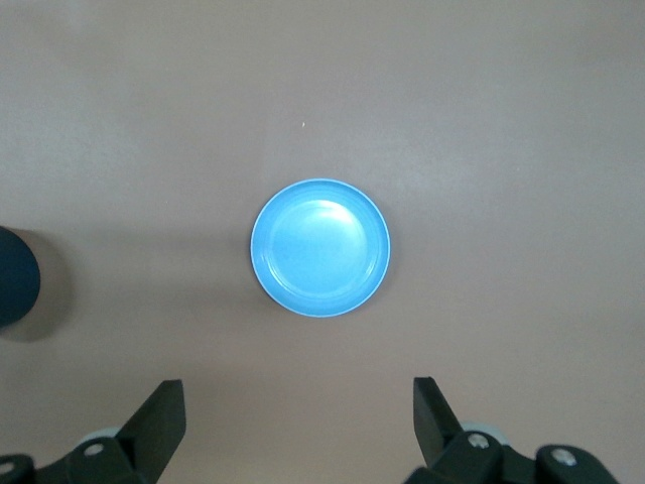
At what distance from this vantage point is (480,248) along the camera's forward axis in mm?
570

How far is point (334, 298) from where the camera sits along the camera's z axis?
1.871ft

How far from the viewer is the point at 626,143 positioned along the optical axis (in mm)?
550

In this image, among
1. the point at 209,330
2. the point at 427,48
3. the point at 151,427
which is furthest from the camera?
the point at 209,330

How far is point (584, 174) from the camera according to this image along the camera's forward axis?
0.56m

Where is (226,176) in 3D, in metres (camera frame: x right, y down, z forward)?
(-0.143, -0.097, 0.565)

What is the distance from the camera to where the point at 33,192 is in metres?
0.57

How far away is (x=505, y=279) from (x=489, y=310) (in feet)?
0.17

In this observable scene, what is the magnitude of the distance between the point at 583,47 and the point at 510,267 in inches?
12.66

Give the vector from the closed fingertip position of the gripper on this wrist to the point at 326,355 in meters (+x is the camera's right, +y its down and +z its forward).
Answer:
(0.013, 0.110, 0.427)

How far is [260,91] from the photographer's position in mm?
551

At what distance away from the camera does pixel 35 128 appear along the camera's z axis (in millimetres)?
562

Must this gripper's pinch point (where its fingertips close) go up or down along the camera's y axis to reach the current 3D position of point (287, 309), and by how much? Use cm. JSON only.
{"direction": "down", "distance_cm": 3.5}

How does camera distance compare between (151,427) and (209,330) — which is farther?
(209,330)

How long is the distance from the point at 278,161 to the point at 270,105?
8.0 centimetres

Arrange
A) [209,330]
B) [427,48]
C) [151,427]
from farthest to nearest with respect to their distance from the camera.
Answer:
[209,330]
[427,48]
[151,427]

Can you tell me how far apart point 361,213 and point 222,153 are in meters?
0.22

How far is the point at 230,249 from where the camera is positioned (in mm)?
576

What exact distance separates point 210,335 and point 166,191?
0.22 m

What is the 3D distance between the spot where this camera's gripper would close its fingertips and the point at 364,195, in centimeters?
40.5

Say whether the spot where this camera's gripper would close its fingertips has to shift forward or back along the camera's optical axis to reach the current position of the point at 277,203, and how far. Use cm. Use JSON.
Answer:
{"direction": "forward", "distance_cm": 38.7}

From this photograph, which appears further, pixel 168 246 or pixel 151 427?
pixel 168 246

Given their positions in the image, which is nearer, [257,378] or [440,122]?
[440,122]

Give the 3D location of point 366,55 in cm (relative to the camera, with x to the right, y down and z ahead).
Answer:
(5.8, -26.3, 54.4)

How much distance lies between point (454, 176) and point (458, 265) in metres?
0.13

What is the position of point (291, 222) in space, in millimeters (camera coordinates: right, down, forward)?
(-47, -31, 562)

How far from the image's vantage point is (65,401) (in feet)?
1.99
